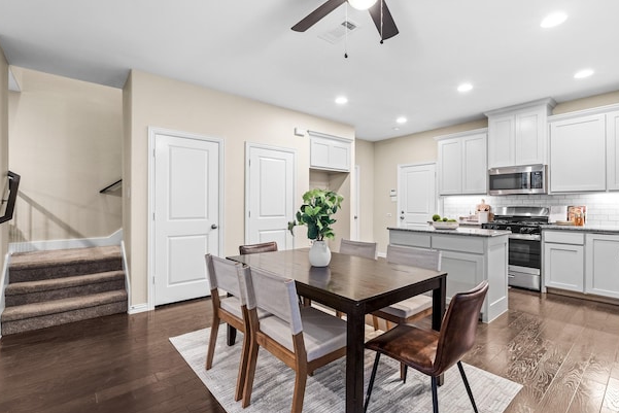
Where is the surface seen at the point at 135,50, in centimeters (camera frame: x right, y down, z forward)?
(-175, -156, 309)

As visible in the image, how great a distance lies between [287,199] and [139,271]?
2.26 metres

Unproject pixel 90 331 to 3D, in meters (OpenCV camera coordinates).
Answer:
(-2.15, 1.22, 3.07)

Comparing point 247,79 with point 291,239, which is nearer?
point 247,79

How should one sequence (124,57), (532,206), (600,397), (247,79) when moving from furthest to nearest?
(532,206)
(247,79)
(124,57)
(600,397)

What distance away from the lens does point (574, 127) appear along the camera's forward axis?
161 inches

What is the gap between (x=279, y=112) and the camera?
4814 mm

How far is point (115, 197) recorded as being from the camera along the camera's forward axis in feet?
16.6

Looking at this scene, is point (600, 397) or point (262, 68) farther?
point (262, 68)

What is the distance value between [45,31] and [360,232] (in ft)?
19.8

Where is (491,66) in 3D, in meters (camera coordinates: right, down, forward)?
(2.02, -1.55, 3.30)

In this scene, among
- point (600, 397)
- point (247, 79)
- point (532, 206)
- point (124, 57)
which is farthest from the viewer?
point (532, 206)

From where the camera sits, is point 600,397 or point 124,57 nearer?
point 600,397

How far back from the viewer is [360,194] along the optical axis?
7.08 meters

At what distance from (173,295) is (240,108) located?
8.70 feet

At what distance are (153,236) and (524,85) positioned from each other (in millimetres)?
4981

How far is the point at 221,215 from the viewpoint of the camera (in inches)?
165

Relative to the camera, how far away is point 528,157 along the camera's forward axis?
4440mm

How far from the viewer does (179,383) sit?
7.06 feet

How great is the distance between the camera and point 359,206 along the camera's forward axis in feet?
23.1

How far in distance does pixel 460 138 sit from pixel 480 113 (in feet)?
1.63

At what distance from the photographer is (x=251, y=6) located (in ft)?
7.83

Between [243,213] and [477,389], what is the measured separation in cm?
335
